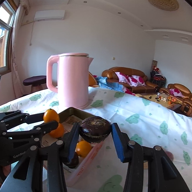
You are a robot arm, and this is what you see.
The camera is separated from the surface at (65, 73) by 0.32 m.
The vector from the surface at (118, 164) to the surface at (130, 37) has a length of 3.74 m.
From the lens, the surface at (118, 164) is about 0.16 m away.
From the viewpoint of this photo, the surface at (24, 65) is 1.69 m away.
